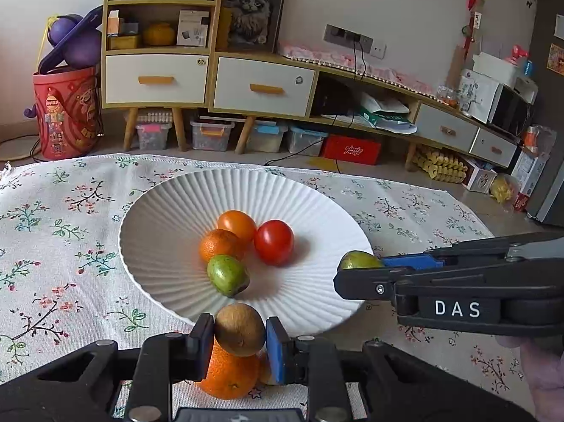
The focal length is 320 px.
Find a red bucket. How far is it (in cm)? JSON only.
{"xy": [65, 93], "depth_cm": 90.1}
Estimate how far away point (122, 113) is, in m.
1.13
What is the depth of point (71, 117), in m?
0.97
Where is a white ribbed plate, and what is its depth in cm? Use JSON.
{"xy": [164, 227], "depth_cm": 26.9}
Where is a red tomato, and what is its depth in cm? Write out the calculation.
Position in the image: (273, 240)
Endpoints: (261, 224), (287, 259)
Size in pixels = √((287 − 261)² + (259 − 224)²) = 44 px
True size ≈ 3.7 cm
Distance from the camera = focal length × true size ÷ size in pixels = 320 × 3.7 ÷ 44 = 26.9 cm
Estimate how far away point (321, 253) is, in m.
0.28
